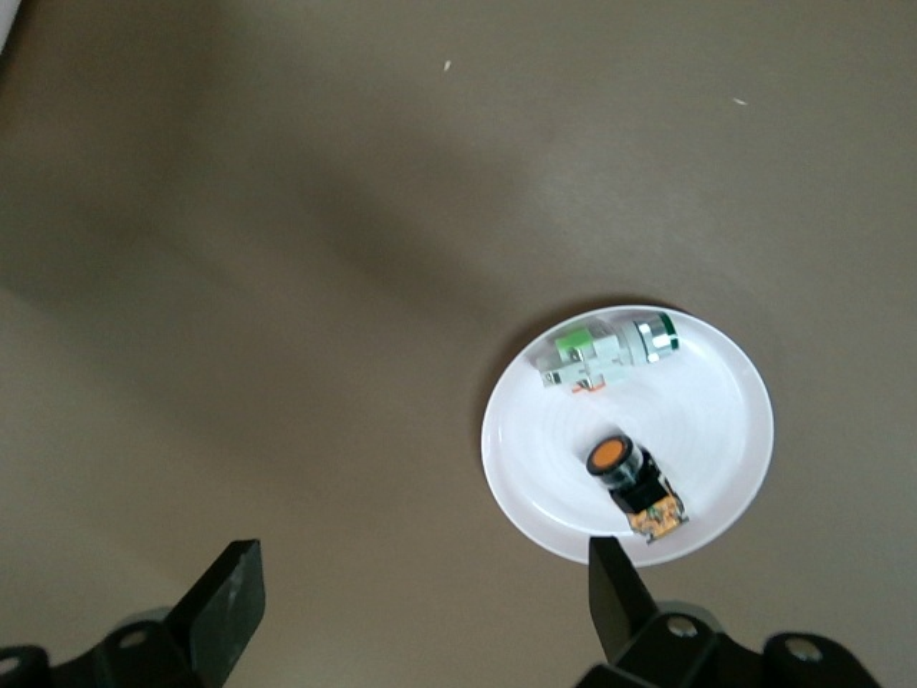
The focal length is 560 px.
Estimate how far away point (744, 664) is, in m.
0.100
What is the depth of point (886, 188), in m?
0.317
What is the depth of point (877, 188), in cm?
31.8
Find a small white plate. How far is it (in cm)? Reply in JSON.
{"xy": [695, 407], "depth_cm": 36.0}
